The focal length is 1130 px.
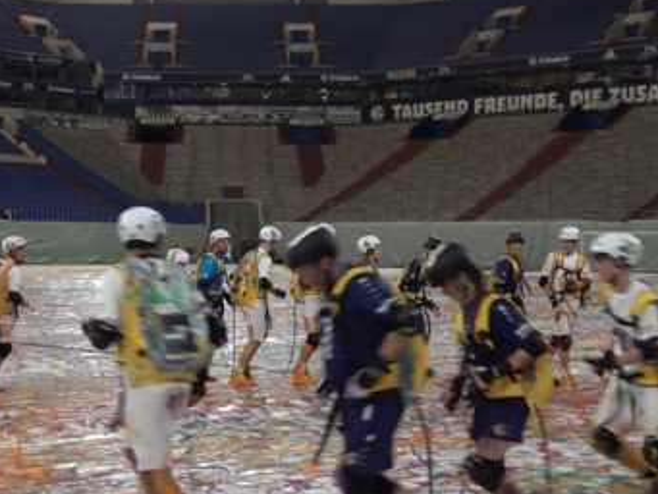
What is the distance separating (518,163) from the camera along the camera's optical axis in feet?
210

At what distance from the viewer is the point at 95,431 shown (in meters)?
11.3

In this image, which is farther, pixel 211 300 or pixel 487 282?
pixel 211 300

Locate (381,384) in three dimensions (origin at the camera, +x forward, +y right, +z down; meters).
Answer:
(6.14, 0.28, 0.74)

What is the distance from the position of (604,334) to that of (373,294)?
1768cm

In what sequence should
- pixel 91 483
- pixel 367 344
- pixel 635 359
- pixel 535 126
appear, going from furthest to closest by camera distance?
pixel 535 126 → pixel 91 483 → pixel 635 359 → pixel 367 344

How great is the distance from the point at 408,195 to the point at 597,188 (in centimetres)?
1012

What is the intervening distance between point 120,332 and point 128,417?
49 cm

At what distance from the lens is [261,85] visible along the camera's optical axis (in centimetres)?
7460

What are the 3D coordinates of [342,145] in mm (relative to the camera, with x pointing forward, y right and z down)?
(72382, 753, -6341)

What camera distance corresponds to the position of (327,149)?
7236 centimetres

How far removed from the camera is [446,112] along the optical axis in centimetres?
7106

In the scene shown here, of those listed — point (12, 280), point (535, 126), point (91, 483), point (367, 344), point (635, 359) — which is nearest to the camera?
point (367, 344)

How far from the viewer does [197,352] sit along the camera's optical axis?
21.0ft

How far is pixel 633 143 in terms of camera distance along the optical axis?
6211cm

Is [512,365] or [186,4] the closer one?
[512,365]

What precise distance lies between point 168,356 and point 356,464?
3.96ft

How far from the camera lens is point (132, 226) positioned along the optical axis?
649cm

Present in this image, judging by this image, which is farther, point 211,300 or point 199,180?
point 199,180

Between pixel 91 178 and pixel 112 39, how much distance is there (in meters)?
13.2

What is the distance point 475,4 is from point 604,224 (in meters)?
29.6

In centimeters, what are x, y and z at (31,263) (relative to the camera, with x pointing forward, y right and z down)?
(5339, -1434, 75)

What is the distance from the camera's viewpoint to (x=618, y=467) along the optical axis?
9.97 m
